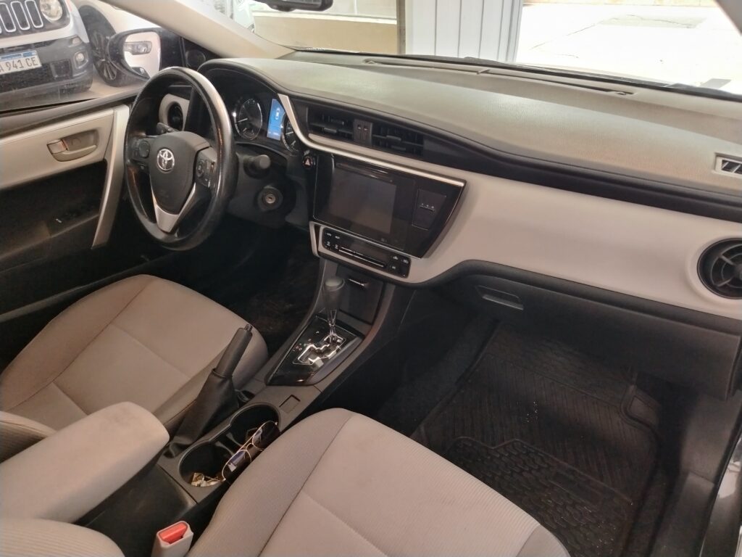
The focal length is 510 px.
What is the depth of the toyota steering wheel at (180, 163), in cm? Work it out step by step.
Edges: (178, 66), (178, 250)
Real span: about 39.4 cm
Span in pixels = 250 - 66 = 184 px
Distance from the camera = focal length * real span / span in pixels = 510 * 39.4 / 184 = 109.2 cm
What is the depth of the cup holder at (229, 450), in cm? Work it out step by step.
Edges: (185, 481), (277, 409)
Real span: about 21.6 cm
Span in pixels = sqrt((277 - 185)^2 + (481 - 409)^2) = 117 px
Distance from the camera = focal length * real span / span in pixels = 510 * 21.6 / 117 = 94.2 cm
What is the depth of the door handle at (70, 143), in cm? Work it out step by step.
Edges: (49, 151), (99, 135)
Real span: about 12.7 cm
Span in pixels = sqrt((99 - 49)^2 + (151 - 135)^2) = 52 px
Distance from the camera = focal length * real span / span in pixels = 510 * 12.7 / 52 = 124.6 cm
